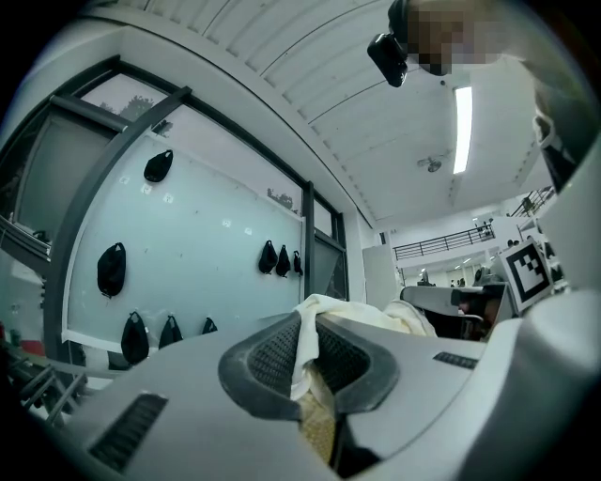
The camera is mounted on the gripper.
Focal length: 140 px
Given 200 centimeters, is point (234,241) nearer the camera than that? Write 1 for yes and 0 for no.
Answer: 1
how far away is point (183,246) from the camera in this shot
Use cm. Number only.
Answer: 67.5
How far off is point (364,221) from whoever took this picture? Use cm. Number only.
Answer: 274.3
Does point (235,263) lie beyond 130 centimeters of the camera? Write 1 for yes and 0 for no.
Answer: 0
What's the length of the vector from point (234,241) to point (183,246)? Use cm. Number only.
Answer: 33.4
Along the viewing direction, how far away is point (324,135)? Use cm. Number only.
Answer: 143.3
